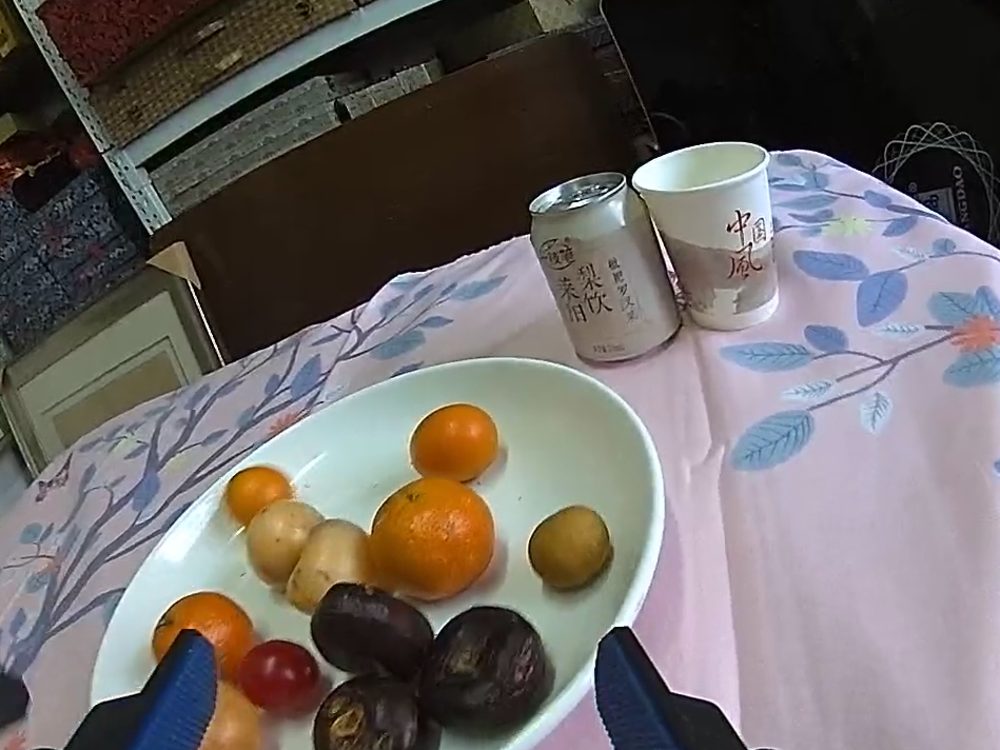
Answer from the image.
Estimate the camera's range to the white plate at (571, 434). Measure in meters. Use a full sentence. The range from the camera to the white plate at (571, 434) is 0.269 meters.
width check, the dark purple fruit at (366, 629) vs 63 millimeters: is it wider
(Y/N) N
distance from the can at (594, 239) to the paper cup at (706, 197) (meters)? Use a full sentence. The Euclidean distance from the can at (594, 239) to the paper cup at (706, 197) measures 0.060 meters.
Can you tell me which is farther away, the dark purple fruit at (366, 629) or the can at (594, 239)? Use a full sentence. Of the two, the dark purple fruit at (366, 629) and the can at (594, 239), the farther is the can.
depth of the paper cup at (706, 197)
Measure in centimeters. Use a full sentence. The z-distance from the camera to the paper cup at (706, 197) is 25.4 centimeters.
